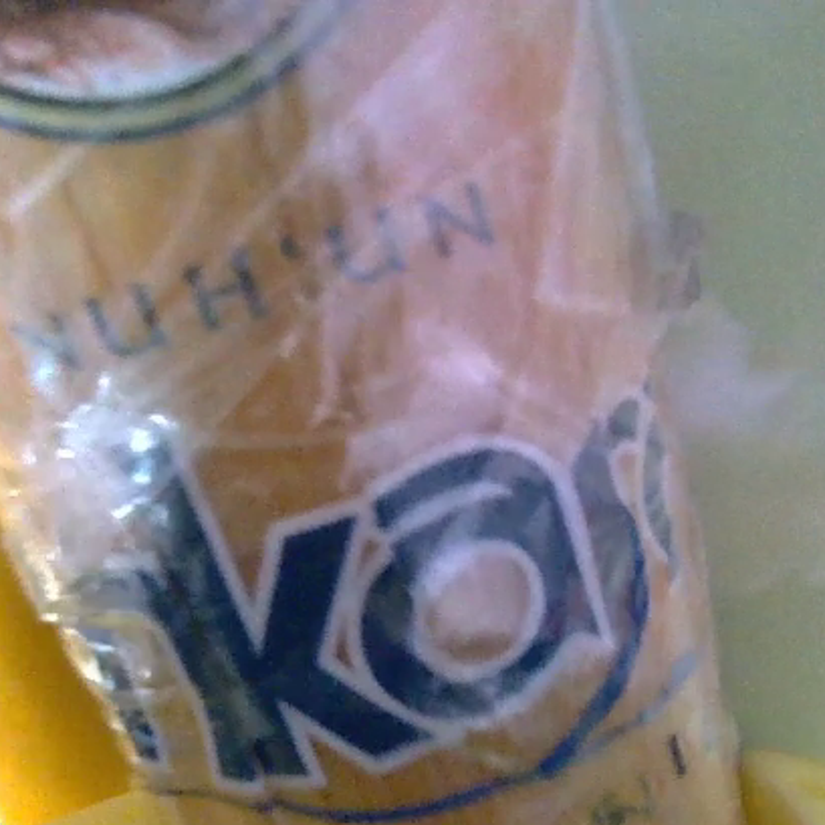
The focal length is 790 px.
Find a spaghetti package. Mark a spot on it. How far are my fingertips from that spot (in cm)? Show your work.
Where the fingertips would meet: pixel (494, 793), depth: about 9.3 cm
Spaghetti package: pixel (275, 293), depth: about 5.6 cm
Forward = object depth - fingertip depth = 5.6 - 9.3 = -3.7 cm
Right of the fingertips: about -1.6 cm
Down from the fingertips: about -5.0 cm
Distance = sqrt(forward^2 + right^2 + down^2) = sqrt((-3.7)^2 + (-1.6)^2 + (-5.0)^2) = 6.4 cm
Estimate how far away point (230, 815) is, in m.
0.064
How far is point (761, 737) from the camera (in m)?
0.089
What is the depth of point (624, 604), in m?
0.065
